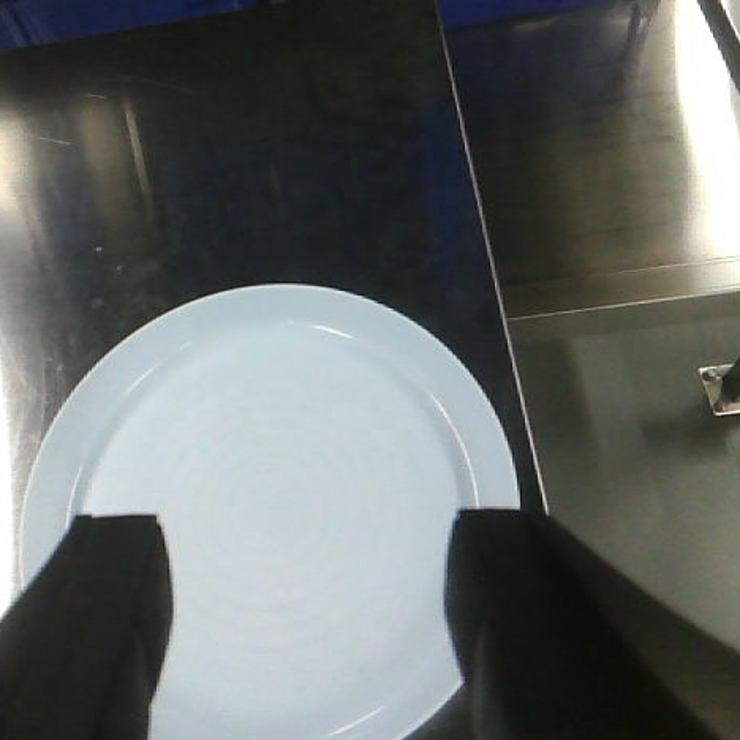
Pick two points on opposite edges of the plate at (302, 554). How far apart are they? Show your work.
True size ≈ 18.4 cm
Edges: (145, 325), (419, 725)
Size in pixels = sqrt((419 - 145)^2 + (725 - 325)^2) = 485 px
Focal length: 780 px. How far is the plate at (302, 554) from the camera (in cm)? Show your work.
Distance from the camera = focal length * true size / size in pixels = 780 * 18.4 / 485 = 29.6 cm
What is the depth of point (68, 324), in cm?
36.7
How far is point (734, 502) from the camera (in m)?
1.05
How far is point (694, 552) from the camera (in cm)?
103.5
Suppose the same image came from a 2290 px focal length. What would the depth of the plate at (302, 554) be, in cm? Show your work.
Distance from the camera = focal length * true size / size in pixels = 2290 * 18.4 / 485 = 86.9 cm
